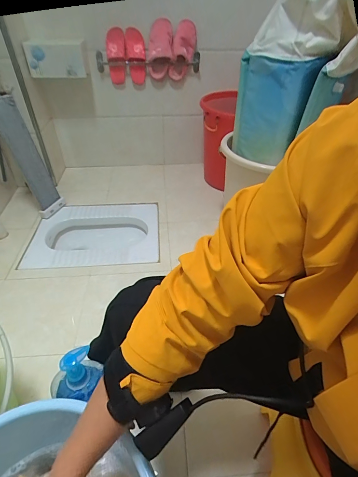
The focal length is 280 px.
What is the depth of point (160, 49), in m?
1.143
